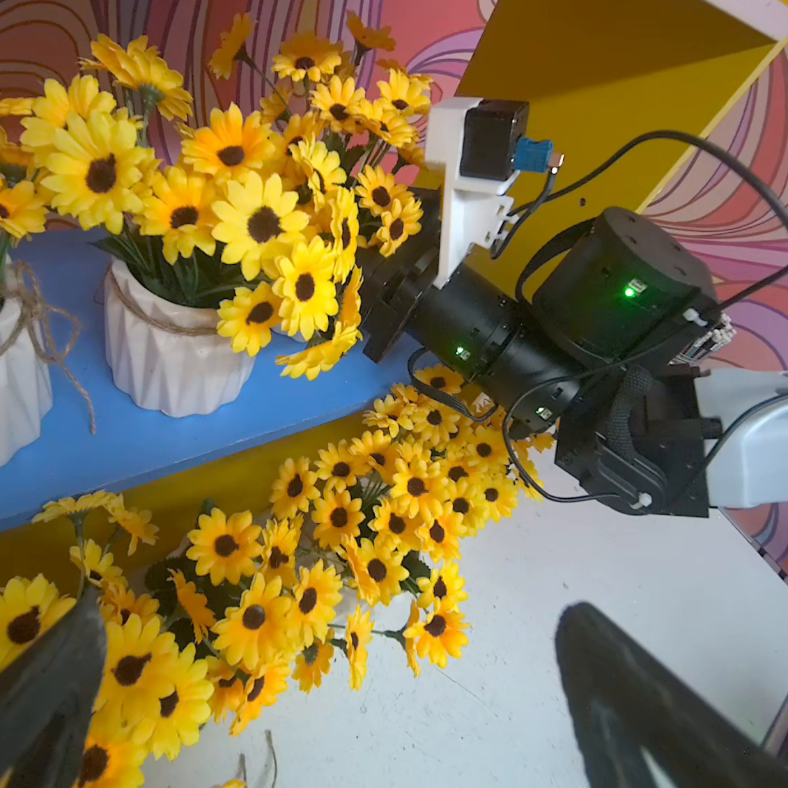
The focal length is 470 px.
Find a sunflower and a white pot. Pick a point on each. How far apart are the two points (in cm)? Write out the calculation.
Sunflower: pixel (225, 539), depth ~ 24.5 cm
White pot: pixel (183, 374), depth ~ 25.5 cm
Difference across the image ~ 8.5 cm
Depth difference = 25.5 - 24.5 = 1.0 cm
Total distance = sqrt(difference across the image**2 + depth difference**2) = sqrt(8.5**2 + 1.0**2) = 8.6 cm
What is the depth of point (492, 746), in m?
0.360
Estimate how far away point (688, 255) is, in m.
0.249
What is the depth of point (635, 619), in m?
0.470
